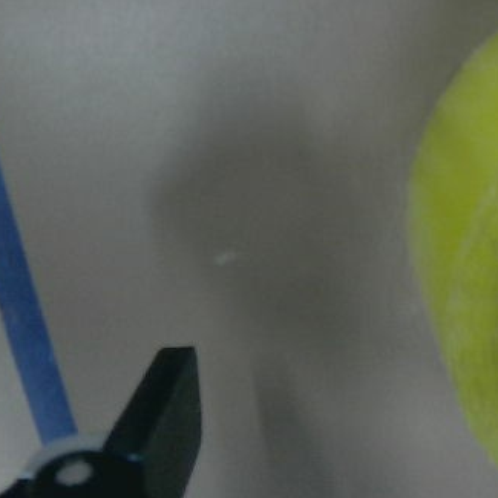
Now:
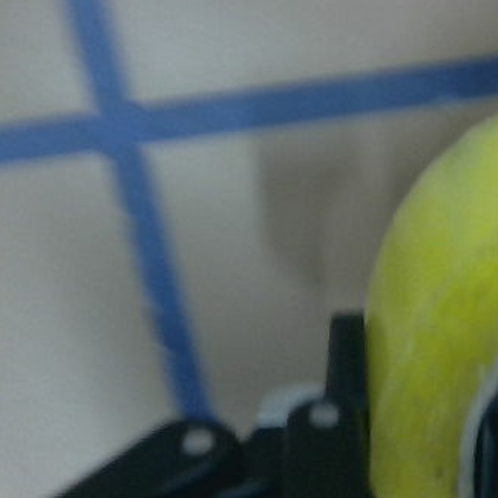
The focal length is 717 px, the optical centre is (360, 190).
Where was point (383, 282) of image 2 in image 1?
[436, 150]
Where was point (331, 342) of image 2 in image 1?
on the gripper
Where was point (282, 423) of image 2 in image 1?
on the gripper
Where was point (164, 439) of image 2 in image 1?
on the gripper
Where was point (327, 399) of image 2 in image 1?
on the gripper
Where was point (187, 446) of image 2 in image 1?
on the gripper
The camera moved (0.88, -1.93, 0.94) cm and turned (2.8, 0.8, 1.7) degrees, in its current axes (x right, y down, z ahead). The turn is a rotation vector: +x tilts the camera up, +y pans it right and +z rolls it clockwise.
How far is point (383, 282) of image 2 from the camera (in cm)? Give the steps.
Same point in image 1: (436, 150)
Lens distortion: small
Corrected for the turn = (436, 150) rotated by (-2.8, -0.8, -1.7) degrees = (425, 183)
Shift in y = 183 - 282 = -99 px
Pixels from centre = 183 - 190 = -7 px
Depth = (focal length * move down - pixels from centre * move ahead) / shift = (717 * (-1.93) - (-7) * 0.94) / (-99) = (-1383.81 - (-6.58)) / (-99) = -1377.23 / (-99) = 13.9 cm
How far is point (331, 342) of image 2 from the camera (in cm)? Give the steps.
Same point in image 1: it moves with the camera, so can't triangulate
Estimated depth ~ 14.1 cm
